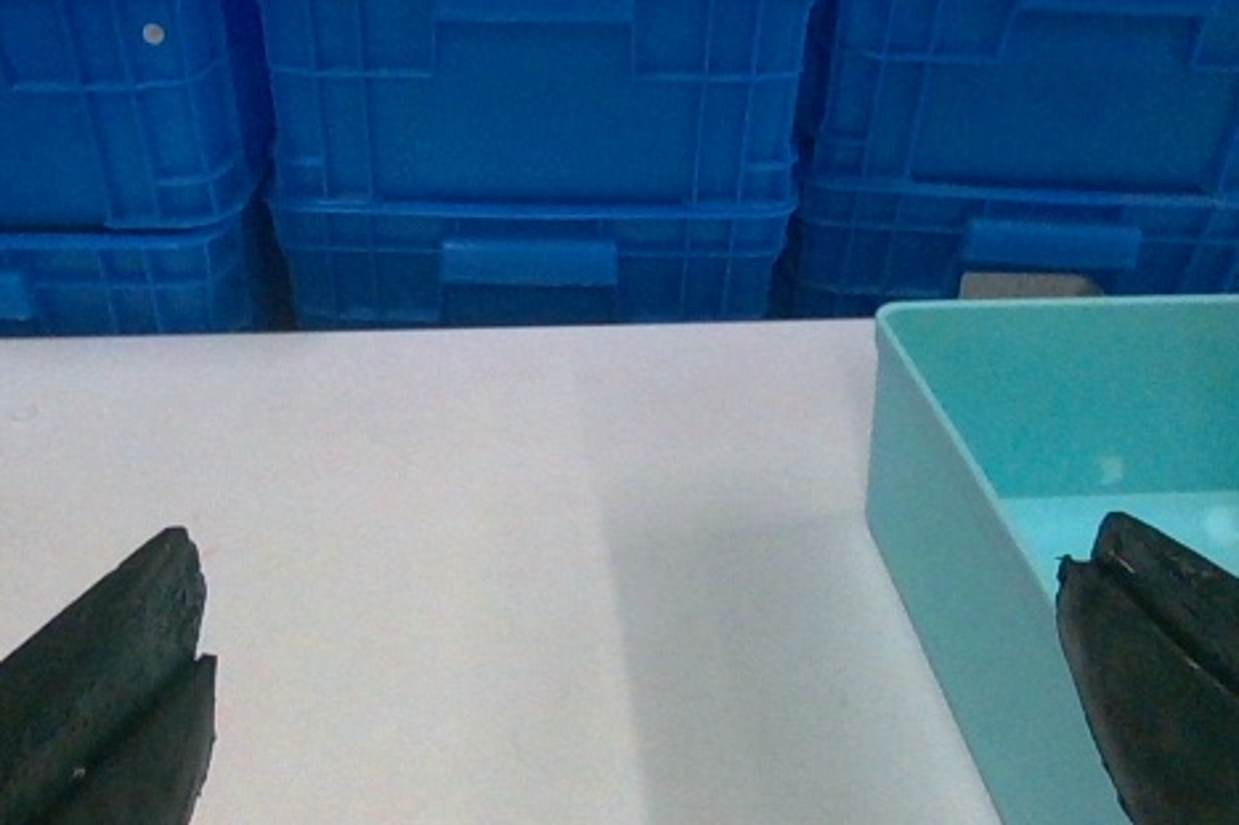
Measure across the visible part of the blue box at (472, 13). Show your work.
Real size ≈ 28.8 cm
Endpoints: (263, 13), (805, 13)
Size in the image = 805 - 263 = 542 px
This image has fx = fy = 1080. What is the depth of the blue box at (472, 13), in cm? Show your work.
Distance = focal length · real size / size in the image = 1080 · 28.8 / 542 = 57.4 cm
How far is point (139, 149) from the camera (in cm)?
55.9
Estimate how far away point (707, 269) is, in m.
0.647
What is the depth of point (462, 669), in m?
0.400
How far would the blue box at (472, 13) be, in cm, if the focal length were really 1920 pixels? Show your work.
Distance = focal length · real size / size in the image = 1920 · 28.8 / 542 = 102.0 cm
